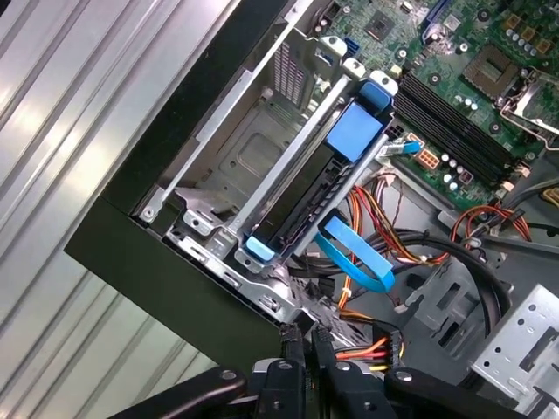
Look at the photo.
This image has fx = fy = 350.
**How far back from the lens is pixel [334, 164] in inches?**
7.7

**I'm trying to tell which is farther from the camera, pixel [489, 206] or pixel [314, 132].**
pixel [489, 206]

**Pixel [56, 108]: more than 20 in from the lens or not? Return a boolean.**
false

**how far apart pixel [56, 108] and pixel [90, 127]
I need it in inches.**
1.5

